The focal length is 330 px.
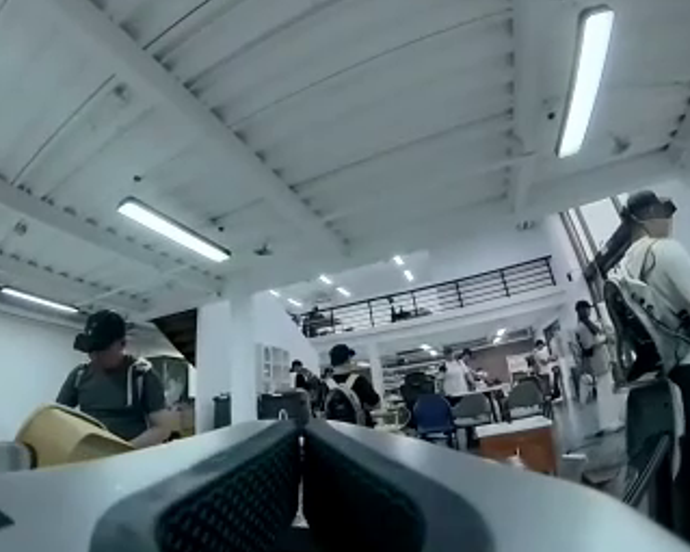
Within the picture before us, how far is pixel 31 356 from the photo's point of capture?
3.703 m

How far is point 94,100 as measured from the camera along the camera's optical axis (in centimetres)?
152.1

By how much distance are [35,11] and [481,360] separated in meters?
5.873

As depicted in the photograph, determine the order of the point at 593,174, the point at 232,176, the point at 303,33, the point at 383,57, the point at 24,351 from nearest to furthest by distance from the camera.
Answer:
the point at 303,33 < the point at 383,57 < the point at 232,176 < the point at 593,174 < the point at 24,351

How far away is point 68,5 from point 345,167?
209.5 cm

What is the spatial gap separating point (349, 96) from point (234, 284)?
2819 mm

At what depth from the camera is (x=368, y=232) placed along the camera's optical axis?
3.650 m

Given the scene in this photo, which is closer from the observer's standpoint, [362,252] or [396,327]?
[362,252]

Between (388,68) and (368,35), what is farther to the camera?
(388,68)

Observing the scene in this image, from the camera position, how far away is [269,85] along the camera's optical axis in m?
1.728

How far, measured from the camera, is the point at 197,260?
3766 millimetres

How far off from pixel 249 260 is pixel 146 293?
1865 millimetres

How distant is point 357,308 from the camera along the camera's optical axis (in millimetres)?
4993

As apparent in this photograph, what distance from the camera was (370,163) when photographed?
2.551 metres

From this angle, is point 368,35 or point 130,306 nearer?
point 368,35

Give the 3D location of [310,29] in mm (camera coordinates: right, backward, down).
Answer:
(-149, -1440, -1271)

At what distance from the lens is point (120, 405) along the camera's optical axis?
1.261 meters

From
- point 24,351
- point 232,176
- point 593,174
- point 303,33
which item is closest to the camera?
point 303,33

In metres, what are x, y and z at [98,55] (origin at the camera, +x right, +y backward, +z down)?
(-1.161, -1.122, -1.064)

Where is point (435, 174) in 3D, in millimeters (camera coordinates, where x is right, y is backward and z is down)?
(804, -2781, -877)

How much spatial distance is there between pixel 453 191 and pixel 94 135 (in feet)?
10.048

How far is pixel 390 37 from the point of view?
1.548m

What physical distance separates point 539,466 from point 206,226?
11.711 feet
